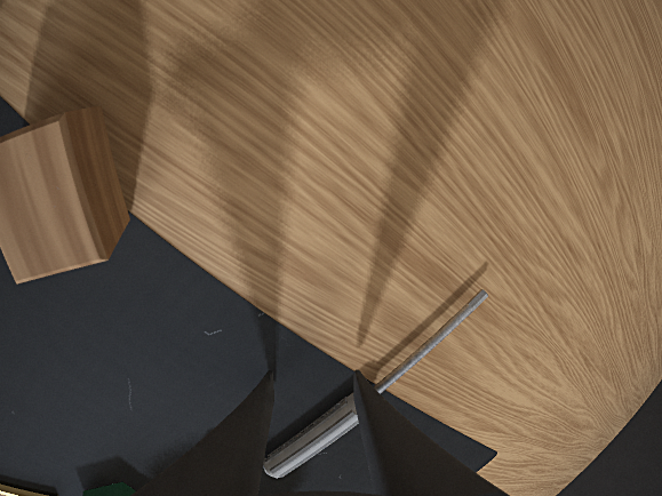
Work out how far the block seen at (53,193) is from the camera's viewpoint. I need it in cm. 6.7 cm.
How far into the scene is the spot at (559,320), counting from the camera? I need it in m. 0.211 m.
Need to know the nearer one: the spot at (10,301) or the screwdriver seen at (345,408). The spot at (10,301).
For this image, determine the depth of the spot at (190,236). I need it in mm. 116 mm.
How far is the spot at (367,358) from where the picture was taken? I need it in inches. 6.4 in.
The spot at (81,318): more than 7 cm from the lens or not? Yes.
